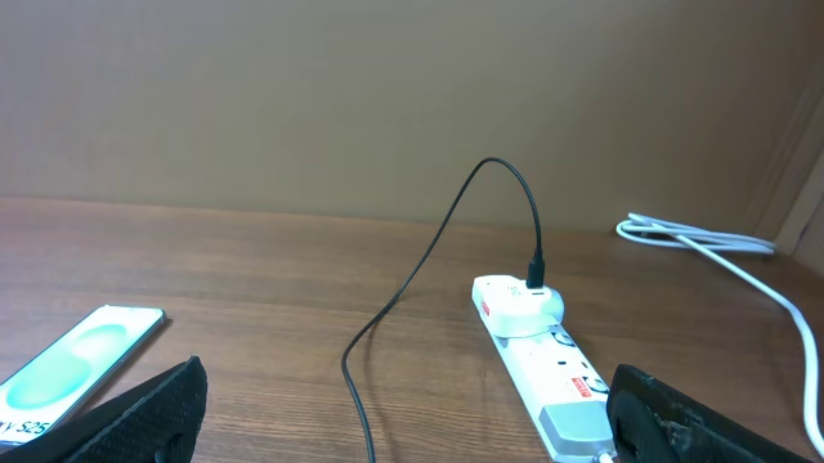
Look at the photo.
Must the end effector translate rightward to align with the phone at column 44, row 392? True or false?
False
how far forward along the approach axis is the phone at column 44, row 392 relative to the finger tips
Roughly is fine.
Approximately 0.15 m
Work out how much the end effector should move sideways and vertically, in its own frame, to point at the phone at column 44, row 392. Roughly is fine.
0.26 m left; 0.16 m down
